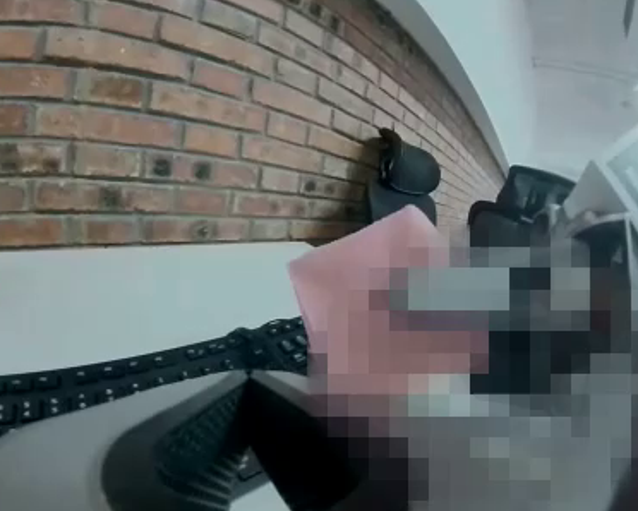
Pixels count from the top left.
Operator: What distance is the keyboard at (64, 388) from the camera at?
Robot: 108 mm
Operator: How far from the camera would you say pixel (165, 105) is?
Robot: 337 mm
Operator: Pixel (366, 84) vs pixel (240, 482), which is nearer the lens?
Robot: pixel (240, 482)
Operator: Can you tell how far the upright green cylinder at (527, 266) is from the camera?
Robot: not in frame
